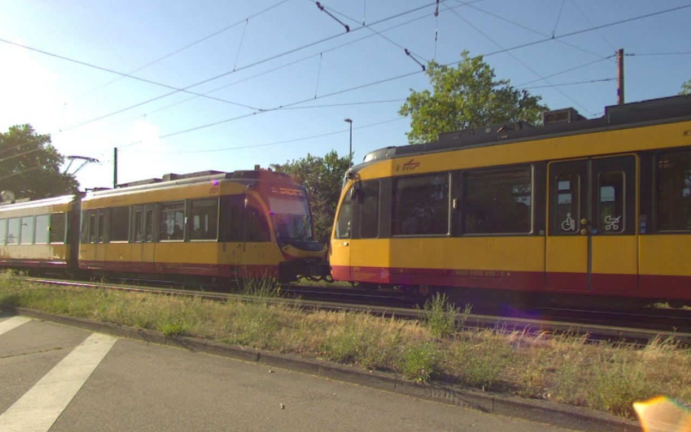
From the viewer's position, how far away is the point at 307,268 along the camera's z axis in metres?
14.7

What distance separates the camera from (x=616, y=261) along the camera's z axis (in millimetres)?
9463

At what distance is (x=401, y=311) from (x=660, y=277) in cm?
551

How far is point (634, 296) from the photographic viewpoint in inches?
365

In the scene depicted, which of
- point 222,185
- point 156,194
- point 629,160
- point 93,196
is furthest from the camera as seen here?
point 93,196

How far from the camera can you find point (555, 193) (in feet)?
33.3

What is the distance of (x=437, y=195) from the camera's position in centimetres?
1180

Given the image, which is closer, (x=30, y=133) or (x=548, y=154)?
(x=548, y=154)

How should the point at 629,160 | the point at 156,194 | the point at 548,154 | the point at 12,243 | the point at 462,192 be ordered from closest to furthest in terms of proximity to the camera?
the point at 629,160, the point at 548,154, the point at 462,192, the point at 156,194, the point at 12,243

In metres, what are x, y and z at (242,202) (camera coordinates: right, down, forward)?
(-3.01, -0.38, 15.83)

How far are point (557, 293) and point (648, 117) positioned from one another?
3.29m

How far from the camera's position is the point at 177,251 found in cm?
1769

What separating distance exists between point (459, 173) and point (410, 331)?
11.2 ft

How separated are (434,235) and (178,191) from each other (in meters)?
10.0

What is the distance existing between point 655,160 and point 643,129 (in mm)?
604

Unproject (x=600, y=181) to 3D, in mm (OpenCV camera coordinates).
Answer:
(4461, -574, 9742)

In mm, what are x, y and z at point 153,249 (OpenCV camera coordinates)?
(-6665, 1125, 18636)

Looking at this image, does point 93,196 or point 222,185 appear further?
point 93,196

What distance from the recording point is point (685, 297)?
8.83m

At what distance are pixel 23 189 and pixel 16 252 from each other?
52.0 m

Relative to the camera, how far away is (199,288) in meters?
17.3

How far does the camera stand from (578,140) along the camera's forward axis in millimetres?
10022

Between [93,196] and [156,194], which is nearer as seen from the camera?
[156,194]
